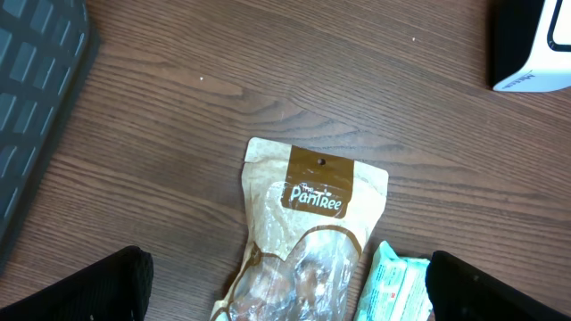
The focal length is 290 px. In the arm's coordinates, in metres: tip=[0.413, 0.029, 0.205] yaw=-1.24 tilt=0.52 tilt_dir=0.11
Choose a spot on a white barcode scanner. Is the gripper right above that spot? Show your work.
White barcode scanner: at (532, 27)
Spot straight below the gripper: (262, 206)
Gap right in the image ~ 0.255 m
Gap up in the image ~ 0.173 m
Image right, in the arm's axes = (cos(yaw), sin(yaw)) = (cos(-1.24), sin(-1.24)) = (0.325, -0.946)
Image up, in the arm's axes = (-sin(yaw), cos(yaw)) = (0.946, 0.325)
Move = gap right * image right + gap up * image up = 0.255 * (0.325, -0.946) + 0.173 * (0.946, 0.325) = (0.247, -0.185) m
Target = tip + move = (0.413, 0.029) + (0.247, -0.185) = (0.660, -0.156) m
Distance to move = sqrt(0.247**2 + (-0.185)**2) = 0.309 m
Lined up (within 0.02 m)? 0.309 >= 0.02, so no
